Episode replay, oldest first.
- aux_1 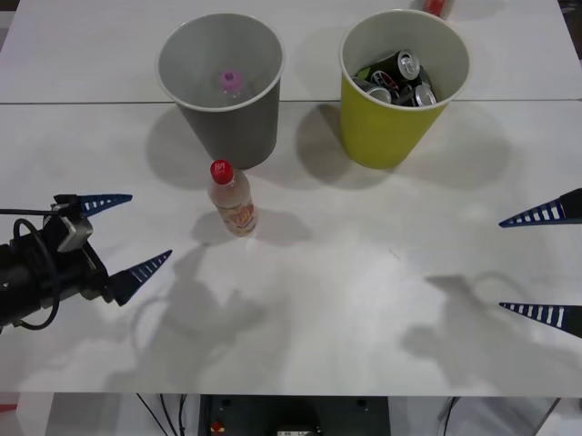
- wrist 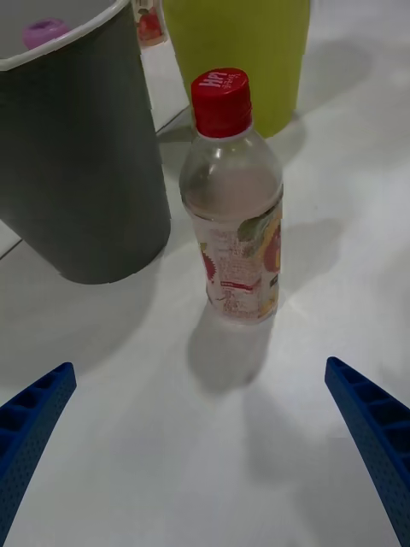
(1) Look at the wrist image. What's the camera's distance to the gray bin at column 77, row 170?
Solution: 24.9 centimeters
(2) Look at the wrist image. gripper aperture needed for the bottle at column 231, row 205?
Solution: 6.4 centimeters
